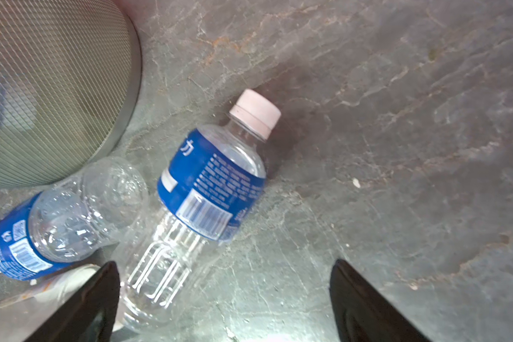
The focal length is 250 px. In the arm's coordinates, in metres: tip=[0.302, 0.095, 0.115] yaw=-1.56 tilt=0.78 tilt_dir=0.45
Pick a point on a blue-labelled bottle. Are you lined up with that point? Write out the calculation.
Blue-labelled bottle: pixel (212, 181)
Where the gripper would land if lowered vertically: (271, 235)
Offset right in the image ≈ -0.021 m
Offset up in the image ≈ 0.035 m
Image right, in the arm's axes = (cos(yaw), sin(yaw)) = (cos(-1.56), sin(-1.56)) = (0.011, -1.000)
Image up, in the arm's axes = (-sin(yaw), cos(yaw)) = (1.000, 0.011)
Move = offset right · image right + offset up · image up = -0.021 · (0.011, -1.000) + 0.035 · (1.000, 0.011) = (0.035, 0.021) m
New position = tip + move = (0.302, 0.095) + (0.035, 0.021) = (0.337, 0.116) m
Distance to move = √(0.035² + 0.021²) = 0.041 m
Lined up (within 0.02 m)? 0.041 ≥ 0.02, so no
